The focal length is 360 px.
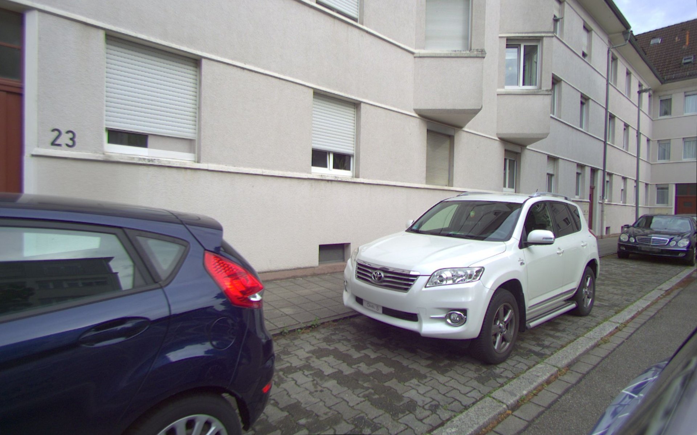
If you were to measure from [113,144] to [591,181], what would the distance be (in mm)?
18757

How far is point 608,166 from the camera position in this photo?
60.5ft

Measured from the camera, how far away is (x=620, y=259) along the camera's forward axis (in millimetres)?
10978

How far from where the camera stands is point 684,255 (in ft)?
33.4

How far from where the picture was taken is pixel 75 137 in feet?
14.3

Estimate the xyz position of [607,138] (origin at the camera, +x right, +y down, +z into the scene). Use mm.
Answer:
(13102, -3596, 17942)

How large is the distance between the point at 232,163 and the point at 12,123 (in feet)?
8.47

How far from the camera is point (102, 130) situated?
15.3ft

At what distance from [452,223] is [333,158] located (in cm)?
312

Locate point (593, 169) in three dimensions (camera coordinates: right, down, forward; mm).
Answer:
(12064, -2047, 17415)

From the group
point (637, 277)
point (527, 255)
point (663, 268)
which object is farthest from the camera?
point (663, 268)

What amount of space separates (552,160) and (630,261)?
4.86 meters

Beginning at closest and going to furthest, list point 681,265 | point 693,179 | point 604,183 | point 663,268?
point 663,268
point 681,265
point 604,183
point 693,179

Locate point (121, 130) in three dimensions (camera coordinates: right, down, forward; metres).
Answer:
(-2.97, -1.07, 4.82)

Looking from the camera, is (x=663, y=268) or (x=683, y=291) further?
(x=663, y=268)

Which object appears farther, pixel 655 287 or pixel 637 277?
pixel 637 277

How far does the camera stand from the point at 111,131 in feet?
16.7

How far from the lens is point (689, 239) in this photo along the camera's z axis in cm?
1026

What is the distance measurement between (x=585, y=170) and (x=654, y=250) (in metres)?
6.80

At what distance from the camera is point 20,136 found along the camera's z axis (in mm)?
4191

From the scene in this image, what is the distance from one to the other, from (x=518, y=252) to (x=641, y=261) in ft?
31.8

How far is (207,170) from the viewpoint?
5.45 meters

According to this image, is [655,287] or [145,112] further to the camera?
[655,287]
